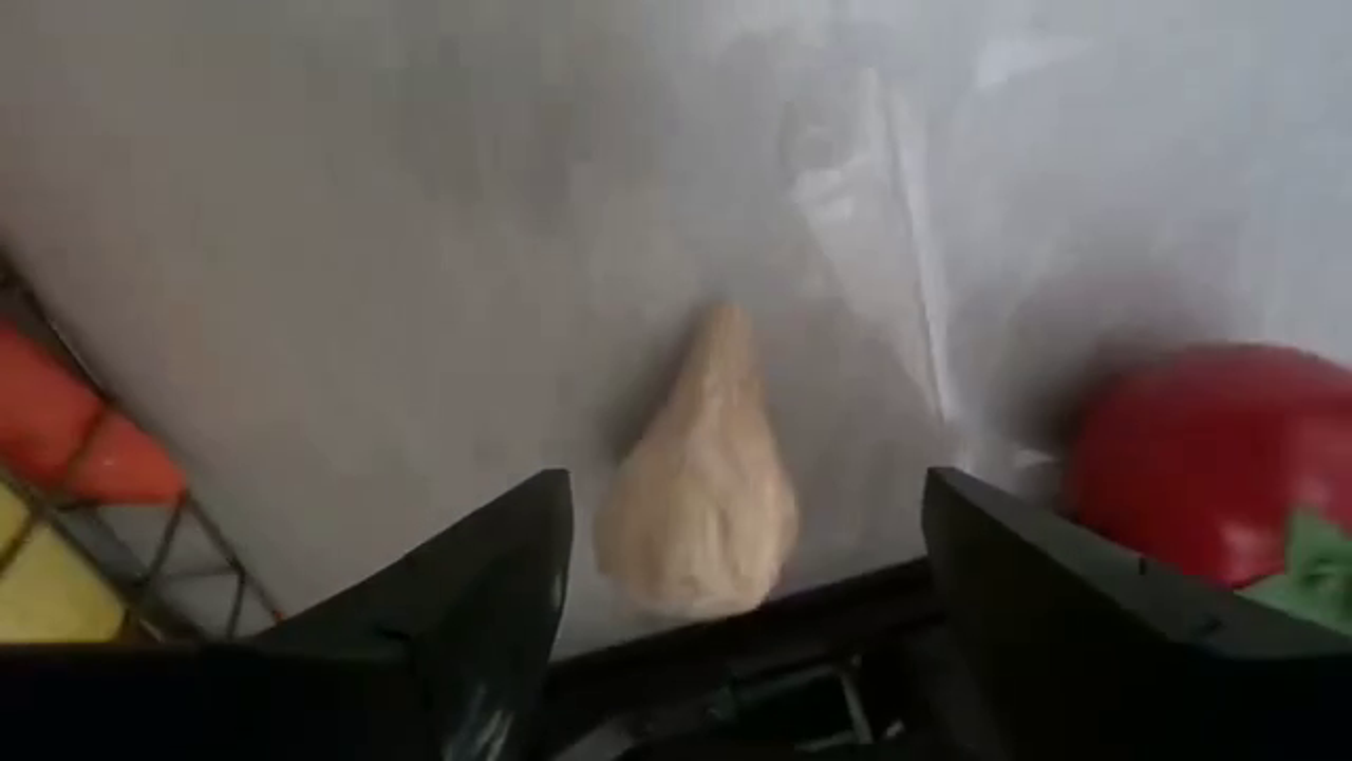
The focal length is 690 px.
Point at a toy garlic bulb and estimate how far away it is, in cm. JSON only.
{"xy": [698, 491], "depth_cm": 14.4}
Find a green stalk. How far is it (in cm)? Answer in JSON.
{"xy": [1319, 576], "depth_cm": 13.8}
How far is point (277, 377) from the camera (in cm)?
16.0
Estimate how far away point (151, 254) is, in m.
0.141
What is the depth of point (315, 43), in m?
0.122
